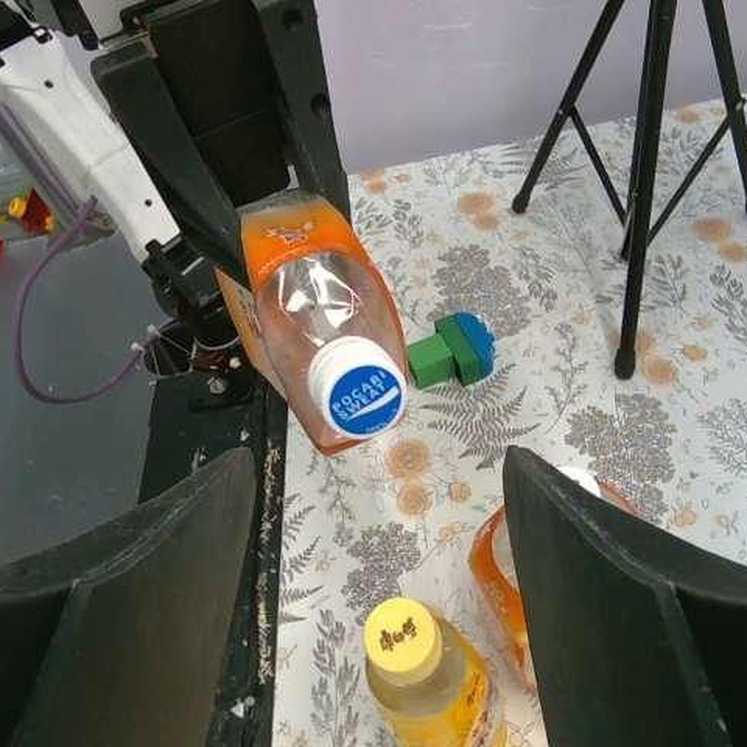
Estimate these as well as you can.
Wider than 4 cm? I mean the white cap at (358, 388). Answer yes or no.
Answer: No
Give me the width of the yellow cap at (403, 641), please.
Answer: 3 cm
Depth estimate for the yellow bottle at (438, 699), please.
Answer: 25 cm
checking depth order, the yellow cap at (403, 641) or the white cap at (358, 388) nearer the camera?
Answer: The white cap
